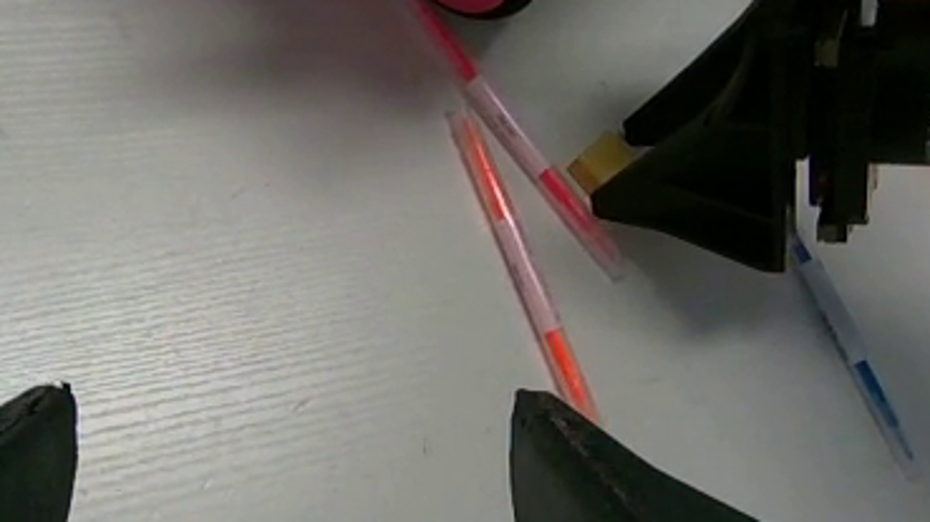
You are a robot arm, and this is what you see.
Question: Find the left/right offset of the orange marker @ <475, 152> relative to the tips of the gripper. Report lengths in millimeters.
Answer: 66 mm to the right

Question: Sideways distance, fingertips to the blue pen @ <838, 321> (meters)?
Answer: 0.229 m to the right

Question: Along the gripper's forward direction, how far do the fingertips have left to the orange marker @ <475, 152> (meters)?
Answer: 0.222 m

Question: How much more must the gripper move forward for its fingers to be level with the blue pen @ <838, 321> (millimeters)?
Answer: 186 mm

